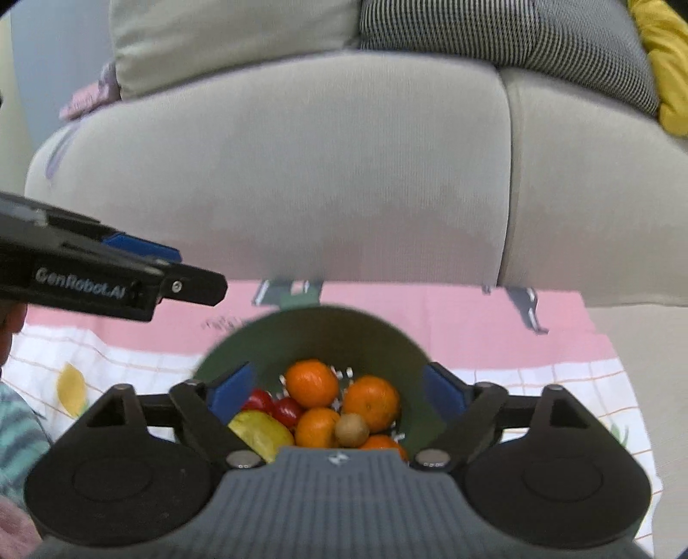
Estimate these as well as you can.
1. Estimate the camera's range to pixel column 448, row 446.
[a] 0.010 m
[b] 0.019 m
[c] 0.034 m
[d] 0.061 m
[d] 0.061 m
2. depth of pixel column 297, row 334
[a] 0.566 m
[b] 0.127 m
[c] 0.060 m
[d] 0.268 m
[d] 0.268 m
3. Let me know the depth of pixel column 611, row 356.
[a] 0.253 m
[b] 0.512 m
[a] 0.253 m
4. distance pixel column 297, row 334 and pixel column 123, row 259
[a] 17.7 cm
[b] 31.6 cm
[a] 17.7 cm
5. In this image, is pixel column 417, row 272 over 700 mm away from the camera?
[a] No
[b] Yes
[a] No
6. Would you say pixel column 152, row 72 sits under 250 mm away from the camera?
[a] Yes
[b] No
[b] No
